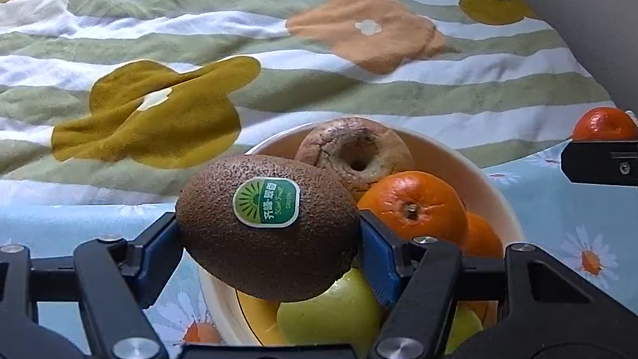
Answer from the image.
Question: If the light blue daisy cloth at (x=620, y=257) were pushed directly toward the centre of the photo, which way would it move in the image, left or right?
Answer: Left

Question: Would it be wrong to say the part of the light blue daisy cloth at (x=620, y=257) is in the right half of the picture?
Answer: No

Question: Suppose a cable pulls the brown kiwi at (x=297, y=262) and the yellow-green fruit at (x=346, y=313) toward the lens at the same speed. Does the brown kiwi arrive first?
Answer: Yes

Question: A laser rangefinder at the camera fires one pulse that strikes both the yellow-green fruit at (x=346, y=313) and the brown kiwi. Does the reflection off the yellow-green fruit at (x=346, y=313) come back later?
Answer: Yes

